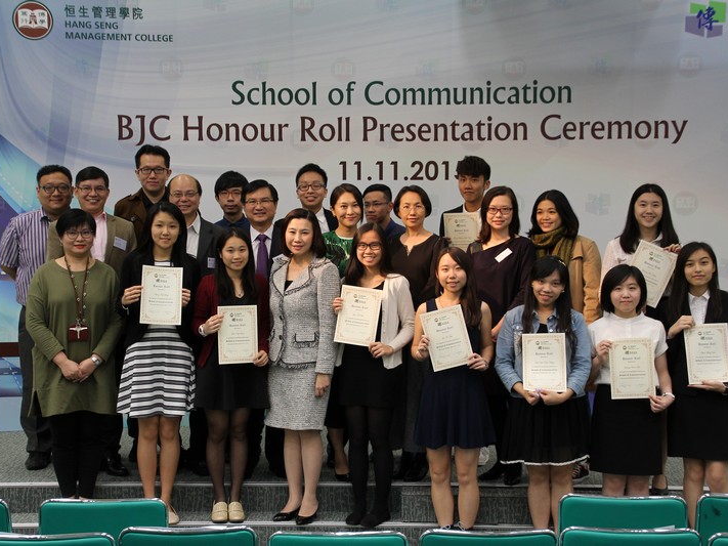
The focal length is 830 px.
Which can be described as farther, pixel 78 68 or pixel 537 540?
pixel 78 68

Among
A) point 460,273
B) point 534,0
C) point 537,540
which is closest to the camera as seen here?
point 537,540

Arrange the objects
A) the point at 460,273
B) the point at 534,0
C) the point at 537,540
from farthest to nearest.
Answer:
1. the point at 534,0
2. the point at 460,273
3. the point at 537,540

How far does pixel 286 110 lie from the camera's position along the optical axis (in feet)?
20.7

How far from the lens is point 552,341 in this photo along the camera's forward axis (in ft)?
13.2

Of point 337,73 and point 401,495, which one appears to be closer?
point 401,495

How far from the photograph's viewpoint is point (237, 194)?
5.31 m

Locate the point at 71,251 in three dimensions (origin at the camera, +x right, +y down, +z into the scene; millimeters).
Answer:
(-1560, -115, 4456)

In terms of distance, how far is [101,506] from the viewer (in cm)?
316

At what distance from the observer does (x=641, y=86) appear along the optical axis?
20.5 ft

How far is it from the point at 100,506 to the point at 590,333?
2.44 metres

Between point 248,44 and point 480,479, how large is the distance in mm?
3609

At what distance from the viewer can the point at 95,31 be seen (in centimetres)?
622

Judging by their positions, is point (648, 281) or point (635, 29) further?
point (635, 29)

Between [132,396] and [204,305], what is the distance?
0.60m

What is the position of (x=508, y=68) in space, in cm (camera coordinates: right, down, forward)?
(108, -153, 625)

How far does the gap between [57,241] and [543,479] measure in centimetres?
302

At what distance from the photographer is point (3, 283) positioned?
623 centimetres

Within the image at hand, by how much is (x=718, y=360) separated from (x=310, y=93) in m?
3.54

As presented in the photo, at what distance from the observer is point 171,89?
20.7 feet

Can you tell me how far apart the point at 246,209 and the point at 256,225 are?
4.6 inches

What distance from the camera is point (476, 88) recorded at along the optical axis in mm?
6256

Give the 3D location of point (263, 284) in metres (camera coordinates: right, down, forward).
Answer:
(-0.54, 0.06, 4.52)
